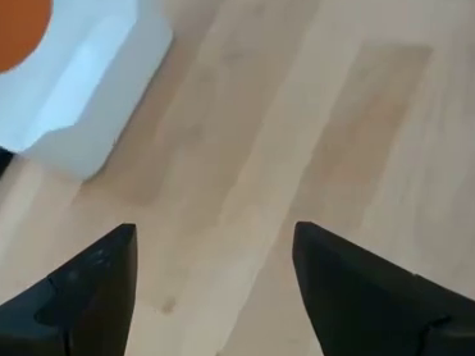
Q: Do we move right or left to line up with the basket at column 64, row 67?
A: left
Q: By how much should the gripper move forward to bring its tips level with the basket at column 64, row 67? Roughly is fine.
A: 38 centimetres
